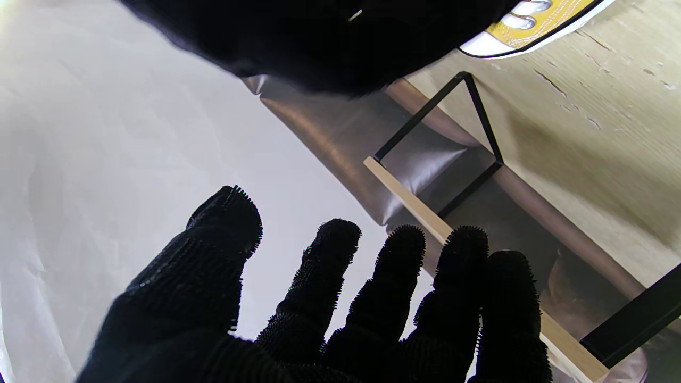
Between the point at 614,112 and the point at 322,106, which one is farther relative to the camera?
the point at 322,106

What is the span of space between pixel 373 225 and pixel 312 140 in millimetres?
214

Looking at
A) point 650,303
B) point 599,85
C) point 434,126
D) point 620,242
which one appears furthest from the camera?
point 434,126

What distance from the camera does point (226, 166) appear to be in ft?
2.085

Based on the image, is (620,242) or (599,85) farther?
(620,242)

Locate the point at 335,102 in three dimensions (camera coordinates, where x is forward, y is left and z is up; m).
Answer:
(0.581, -0.005, 0.201)

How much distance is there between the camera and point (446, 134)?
511mm

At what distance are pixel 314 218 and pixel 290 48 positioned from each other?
0.501 m

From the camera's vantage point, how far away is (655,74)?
0.585ft

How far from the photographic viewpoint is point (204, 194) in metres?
0.636

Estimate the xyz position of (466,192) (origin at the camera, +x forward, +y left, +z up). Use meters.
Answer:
(0.490, -0.226, 0.019)

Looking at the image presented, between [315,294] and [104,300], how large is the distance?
720mm

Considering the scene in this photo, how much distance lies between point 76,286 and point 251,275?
0.403 meters

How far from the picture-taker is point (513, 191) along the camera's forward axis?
462 mm

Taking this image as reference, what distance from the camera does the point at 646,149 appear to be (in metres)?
0.226

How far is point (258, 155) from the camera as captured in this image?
2.046ft

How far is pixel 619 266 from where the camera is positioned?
0.402m

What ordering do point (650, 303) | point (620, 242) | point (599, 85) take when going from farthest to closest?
point (620, 242)
point (599, 85)
point (650, 303)

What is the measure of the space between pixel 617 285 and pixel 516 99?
1.058ft

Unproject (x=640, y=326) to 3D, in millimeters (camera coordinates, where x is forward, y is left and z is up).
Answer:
(169, -183, -73)

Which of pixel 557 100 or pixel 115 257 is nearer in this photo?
pixel 557 100

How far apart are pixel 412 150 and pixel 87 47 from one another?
2.467 ft

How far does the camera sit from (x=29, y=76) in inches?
25.01
